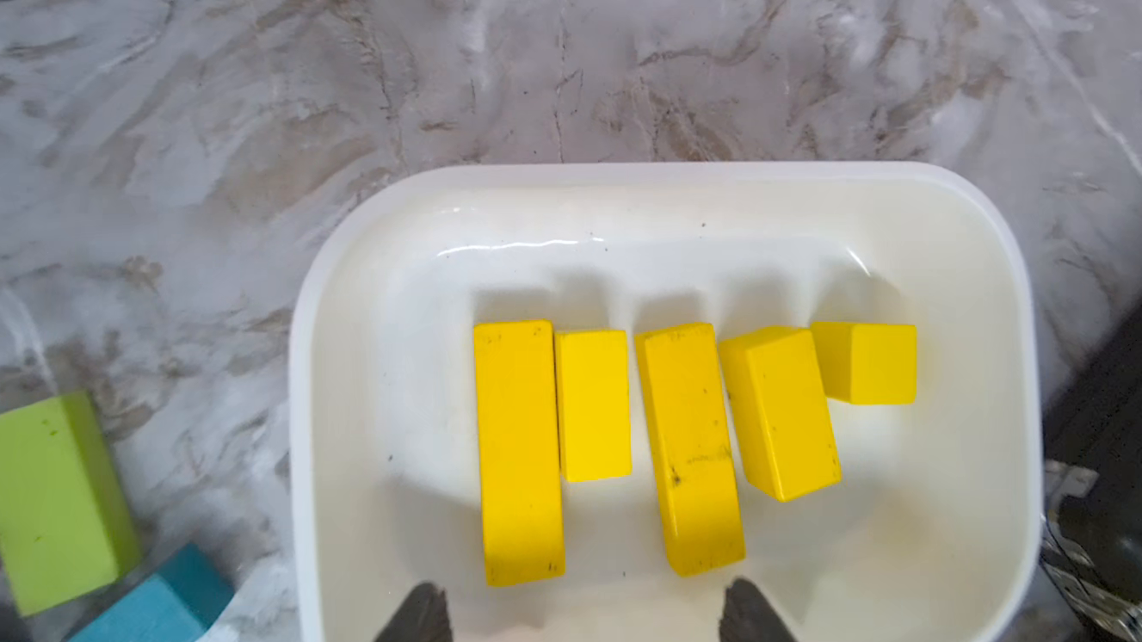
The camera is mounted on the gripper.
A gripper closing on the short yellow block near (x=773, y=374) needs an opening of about 3.5 centimetres.
